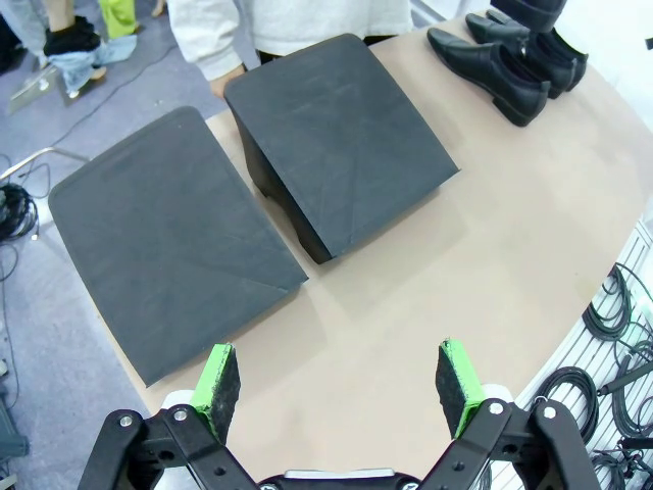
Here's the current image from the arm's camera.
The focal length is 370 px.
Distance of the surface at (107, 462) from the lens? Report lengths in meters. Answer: Close to 0.069 meters.
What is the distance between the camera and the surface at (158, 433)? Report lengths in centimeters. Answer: 8.7 centimeters or so.
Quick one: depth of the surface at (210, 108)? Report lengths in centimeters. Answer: The camera is 149.8 centimeters from the surface at (210, 108).
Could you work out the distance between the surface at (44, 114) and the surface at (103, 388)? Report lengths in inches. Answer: Looks like 59.4 inches.
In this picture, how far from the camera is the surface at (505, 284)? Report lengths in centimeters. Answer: Depth: 47.5 centimeters.
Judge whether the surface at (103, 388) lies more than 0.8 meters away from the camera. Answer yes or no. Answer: yes
